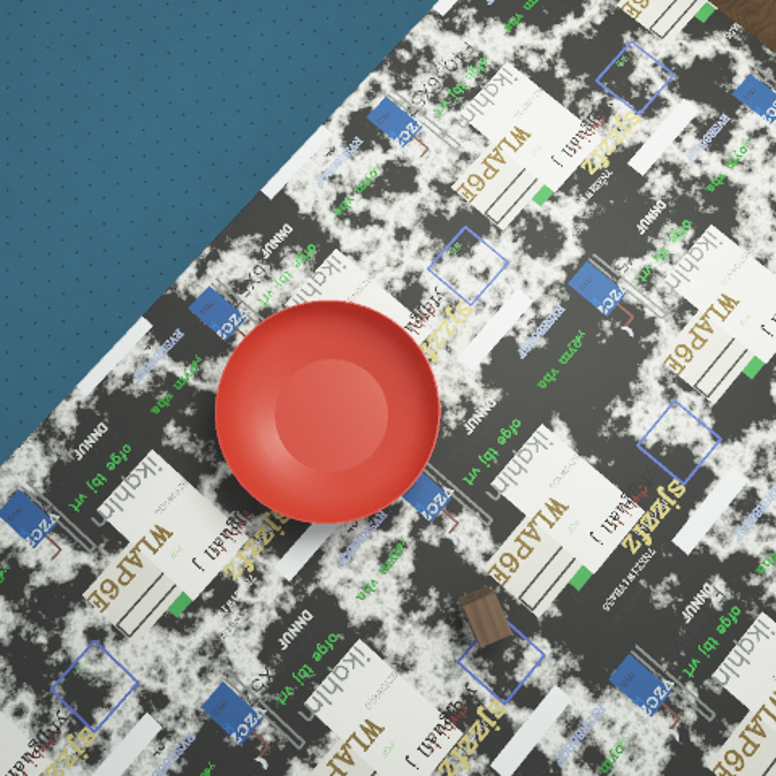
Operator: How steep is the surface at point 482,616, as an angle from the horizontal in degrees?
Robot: 0
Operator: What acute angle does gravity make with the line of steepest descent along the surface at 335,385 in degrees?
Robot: 90
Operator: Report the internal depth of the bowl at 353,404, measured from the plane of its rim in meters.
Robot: 0.05
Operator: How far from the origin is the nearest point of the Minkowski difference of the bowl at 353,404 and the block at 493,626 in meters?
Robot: 0.10
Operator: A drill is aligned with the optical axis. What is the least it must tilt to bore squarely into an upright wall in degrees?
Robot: 82
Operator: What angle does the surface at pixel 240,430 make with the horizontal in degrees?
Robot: 42
